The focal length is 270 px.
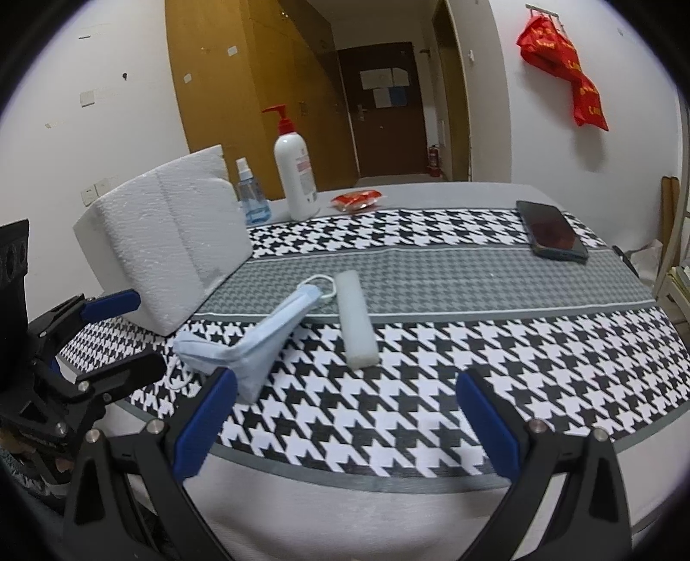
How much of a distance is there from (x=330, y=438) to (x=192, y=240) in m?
0.242

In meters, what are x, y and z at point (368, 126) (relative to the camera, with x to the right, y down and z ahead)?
(0.324, -2.381, 3.218)

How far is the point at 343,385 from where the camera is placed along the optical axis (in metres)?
0.166

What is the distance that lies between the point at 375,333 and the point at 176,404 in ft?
0.564

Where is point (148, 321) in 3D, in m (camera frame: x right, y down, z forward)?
(-0.213, 0.030, 0.227)

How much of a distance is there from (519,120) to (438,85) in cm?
207.0

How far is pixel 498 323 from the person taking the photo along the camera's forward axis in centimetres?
18.0

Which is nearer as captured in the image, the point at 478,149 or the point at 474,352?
the point at 474,352

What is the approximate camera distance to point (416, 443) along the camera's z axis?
0.124m

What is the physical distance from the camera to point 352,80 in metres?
2.797

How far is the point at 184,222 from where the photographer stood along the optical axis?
237mm

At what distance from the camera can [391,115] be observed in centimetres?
304.4

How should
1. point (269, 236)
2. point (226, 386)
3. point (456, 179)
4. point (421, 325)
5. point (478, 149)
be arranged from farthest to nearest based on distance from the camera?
point (456, 179) → point (478, 149) → point (269, 236) → point (421, 325) → point (226, 386)

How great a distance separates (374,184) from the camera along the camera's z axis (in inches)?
131.23

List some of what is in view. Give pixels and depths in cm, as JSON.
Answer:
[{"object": "black phone", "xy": [552, 231], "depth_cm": 25.1}, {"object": "white pump bottle", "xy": [296, 177], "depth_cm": 37.8}, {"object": "red packet", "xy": [358, 200], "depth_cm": 39.6}, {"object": "small spray bottle", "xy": [250, 194], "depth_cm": 43.8}]

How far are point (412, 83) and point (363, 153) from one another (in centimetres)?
131.2

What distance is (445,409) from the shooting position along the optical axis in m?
0.137

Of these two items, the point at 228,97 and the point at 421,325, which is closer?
the point at 421,325
